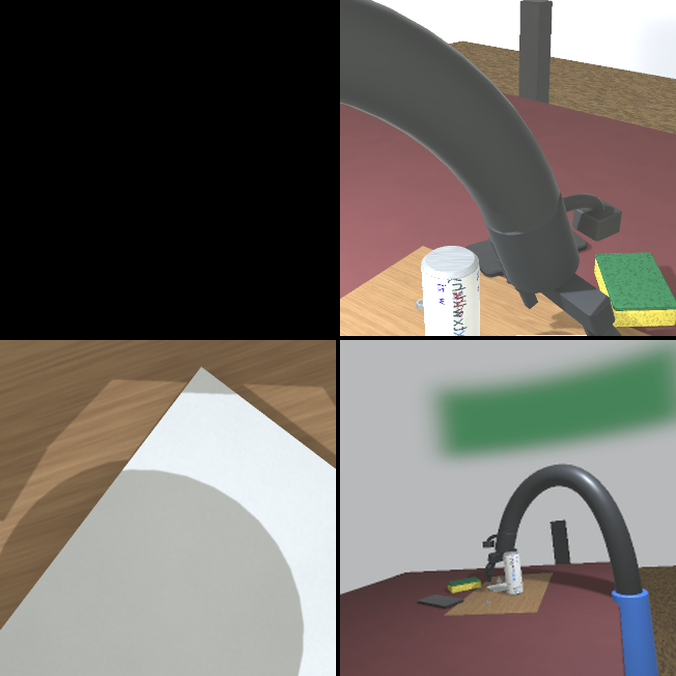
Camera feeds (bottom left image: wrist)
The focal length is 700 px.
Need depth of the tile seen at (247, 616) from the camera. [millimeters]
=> The camera is 141 mm from the tile seen at (247, 616).
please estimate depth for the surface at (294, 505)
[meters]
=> The camera is 0.140 m from the surface at (294, 505).
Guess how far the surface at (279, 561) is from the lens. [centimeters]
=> About 14.0 cm from the camera.
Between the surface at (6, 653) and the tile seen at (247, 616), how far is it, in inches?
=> approx 2.0 in
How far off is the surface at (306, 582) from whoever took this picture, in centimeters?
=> 14.0 cm.
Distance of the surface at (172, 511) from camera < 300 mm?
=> Yes
